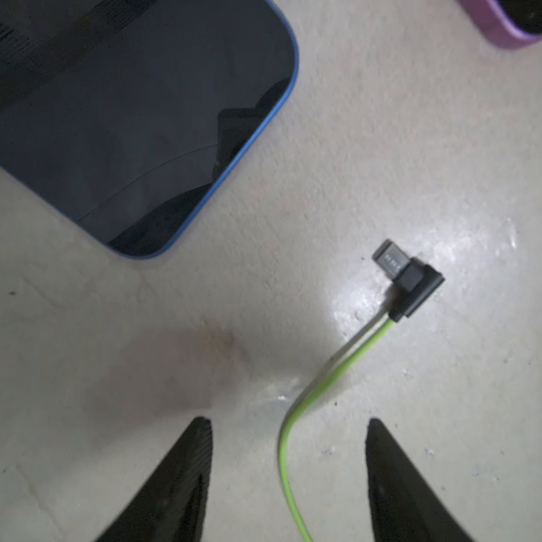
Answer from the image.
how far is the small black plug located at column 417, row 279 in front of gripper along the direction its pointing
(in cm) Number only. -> 2.3
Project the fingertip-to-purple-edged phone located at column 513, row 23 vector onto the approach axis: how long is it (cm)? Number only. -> 3.4
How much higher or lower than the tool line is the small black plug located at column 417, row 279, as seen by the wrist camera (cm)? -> 4.0 up
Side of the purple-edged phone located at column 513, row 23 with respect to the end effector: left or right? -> right
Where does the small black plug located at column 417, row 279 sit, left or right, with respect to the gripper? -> right
